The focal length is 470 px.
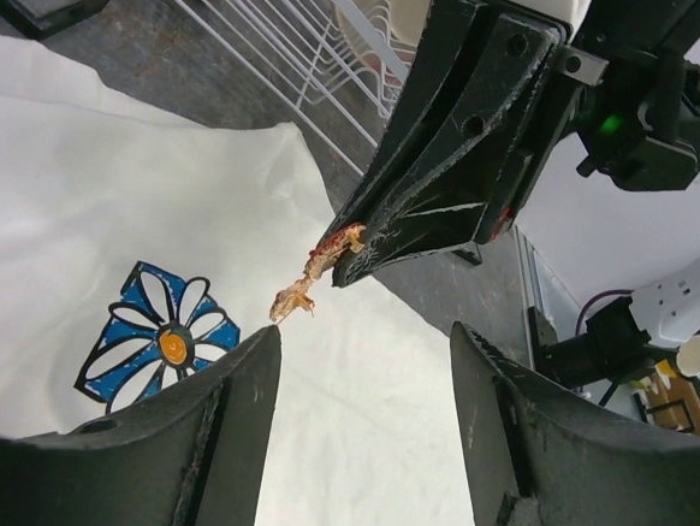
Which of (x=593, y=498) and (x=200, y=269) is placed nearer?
(x=593, y=498)

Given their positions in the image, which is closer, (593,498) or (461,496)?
(593,498)

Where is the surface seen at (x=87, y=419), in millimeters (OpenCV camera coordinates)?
(-104, 62, 188)

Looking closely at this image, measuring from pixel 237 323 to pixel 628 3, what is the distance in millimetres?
254

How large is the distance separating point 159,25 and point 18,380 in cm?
27.2

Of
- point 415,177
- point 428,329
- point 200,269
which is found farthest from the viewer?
point 428,329

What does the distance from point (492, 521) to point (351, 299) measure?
0.880 feet

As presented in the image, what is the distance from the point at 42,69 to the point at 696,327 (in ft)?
1.97

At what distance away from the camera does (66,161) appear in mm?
222

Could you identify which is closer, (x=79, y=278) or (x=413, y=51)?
(x=79, y=278)

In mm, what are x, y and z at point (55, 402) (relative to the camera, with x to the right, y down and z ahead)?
(-113, 54, 184)

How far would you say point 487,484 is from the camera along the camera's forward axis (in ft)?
0.33

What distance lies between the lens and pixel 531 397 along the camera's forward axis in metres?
0.09

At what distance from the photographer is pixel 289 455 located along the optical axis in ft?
0.83

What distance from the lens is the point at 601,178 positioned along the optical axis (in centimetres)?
75.5

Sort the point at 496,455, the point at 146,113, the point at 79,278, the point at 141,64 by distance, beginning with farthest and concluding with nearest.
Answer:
the point at 141,64
the point at 146,113
the point at 79,278
the point at 496,455

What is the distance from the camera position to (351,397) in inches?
12.26

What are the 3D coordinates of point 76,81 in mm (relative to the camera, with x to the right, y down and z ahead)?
(-145, -96, 256)

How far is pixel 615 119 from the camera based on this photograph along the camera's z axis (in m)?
0.27

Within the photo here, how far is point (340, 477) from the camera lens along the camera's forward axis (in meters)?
0.27

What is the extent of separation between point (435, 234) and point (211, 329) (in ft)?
0.42

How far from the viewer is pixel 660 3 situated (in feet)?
0.70
